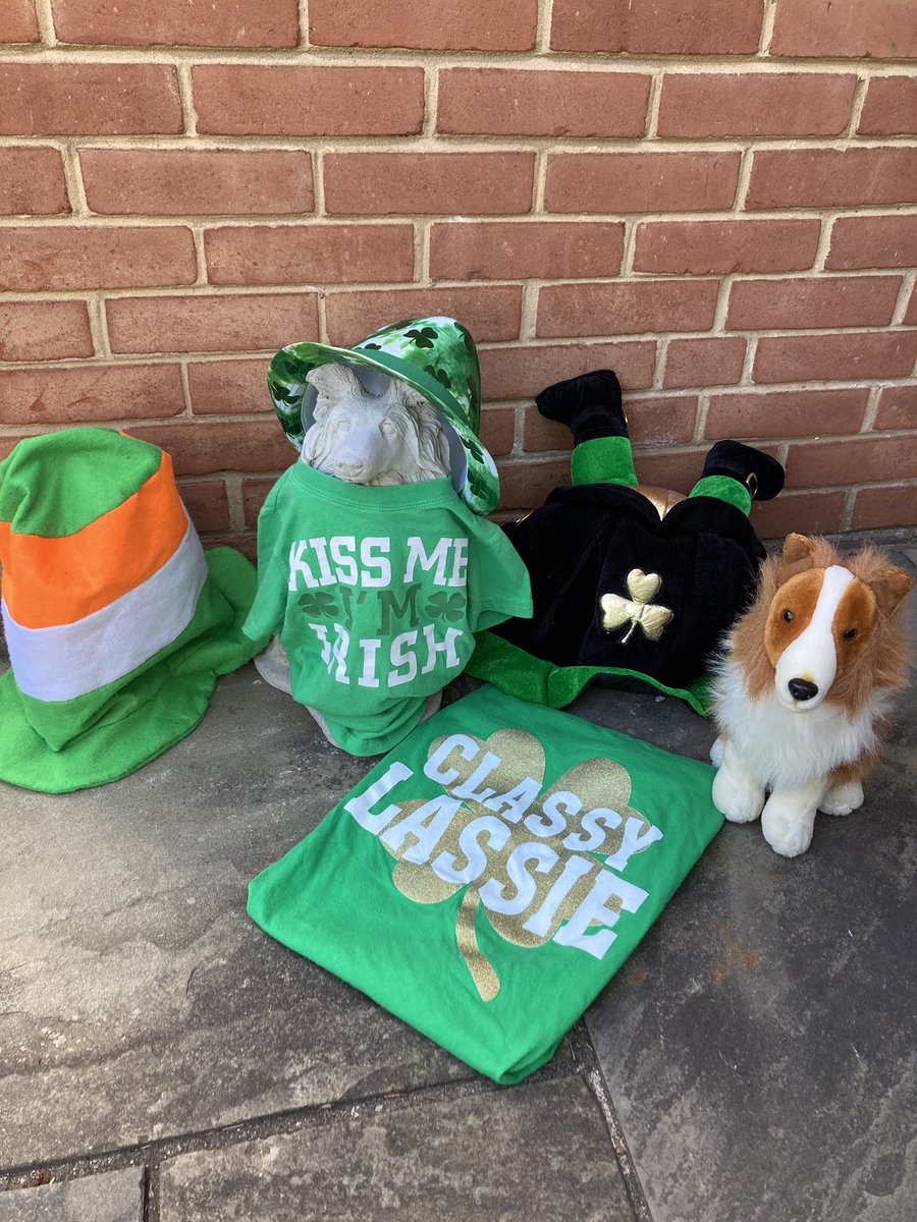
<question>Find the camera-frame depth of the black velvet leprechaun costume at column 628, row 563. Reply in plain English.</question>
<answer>Estimated at 1.146 m.</answer>
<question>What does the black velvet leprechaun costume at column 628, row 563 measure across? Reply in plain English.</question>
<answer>I'd estimate 0.295 m.</answer>
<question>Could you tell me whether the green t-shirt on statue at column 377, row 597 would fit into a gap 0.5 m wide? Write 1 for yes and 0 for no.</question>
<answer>1</answer>
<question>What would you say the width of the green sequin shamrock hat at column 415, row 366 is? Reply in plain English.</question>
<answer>Around 0.171 m, I'd say.</answer>
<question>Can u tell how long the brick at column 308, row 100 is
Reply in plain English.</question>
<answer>Looks like 0.196 m.</answer>
